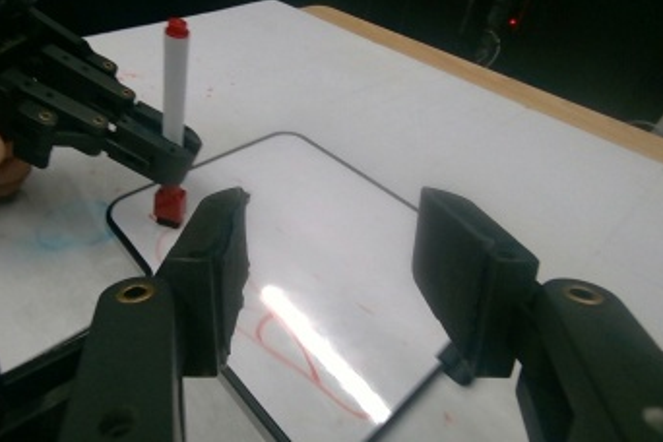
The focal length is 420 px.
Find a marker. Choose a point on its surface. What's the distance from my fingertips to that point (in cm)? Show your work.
Where the fingertips would meet: at (331, 233), depth ~ 11.2 cm
Marker: at (177, 33), depth ~ 17.6 cm
Ahead = object depth - fingertip depth = 17.6 - 11.2 = 6.4 cm
Right of the fingertips ~ -5.9 cm
Down from the fingertips ~ -8.0 cm
Total distance = sqrt(ahead**2 + right**2 + down**2) = sqrt(6.4**2 + (-5.9)**2 + (-8.0)**2) = 11.8 cm
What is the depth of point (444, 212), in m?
0.089
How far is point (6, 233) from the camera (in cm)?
24.7
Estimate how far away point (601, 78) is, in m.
1.466
